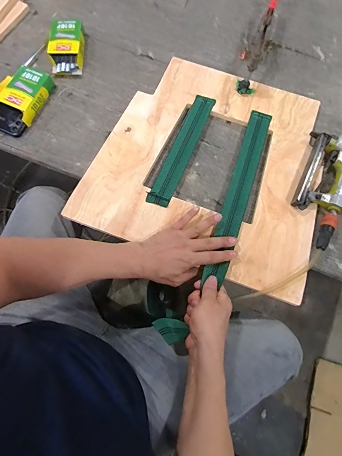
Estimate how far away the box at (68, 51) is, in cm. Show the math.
Opposite edges: (65, 20), (65, 75)
Real span: about 13.7 cm
Span in pixels = 75 - 20 = 55 px
Focal length: about 290 px
Distance = focal length * real span / span in pixels = 290 * 13.7 / 55 = 72.2 cm
